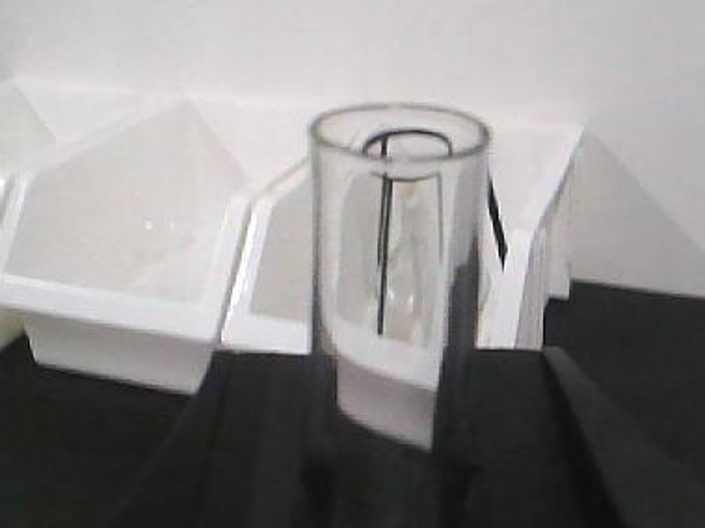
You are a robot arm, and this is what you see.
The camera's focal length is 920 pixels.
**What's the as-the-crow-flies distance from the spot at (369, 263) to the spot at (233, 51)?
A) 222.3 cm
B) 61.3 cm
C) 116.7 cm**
B)

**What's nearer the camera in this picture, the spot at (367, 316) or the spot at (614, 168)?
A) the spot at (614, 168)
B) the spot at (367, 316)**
B)

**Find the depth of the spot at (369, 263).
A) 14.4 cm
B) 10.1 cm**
B)

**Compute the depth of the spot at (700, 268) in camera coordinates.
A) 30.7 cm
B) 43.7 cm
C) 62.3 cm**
C)

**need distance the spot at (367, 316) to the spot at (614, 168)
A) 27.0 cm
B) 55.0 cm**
B)

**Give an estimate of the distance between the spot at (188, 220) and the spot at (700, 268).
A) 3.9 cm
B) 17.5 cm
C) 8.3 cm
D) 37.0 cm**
D)

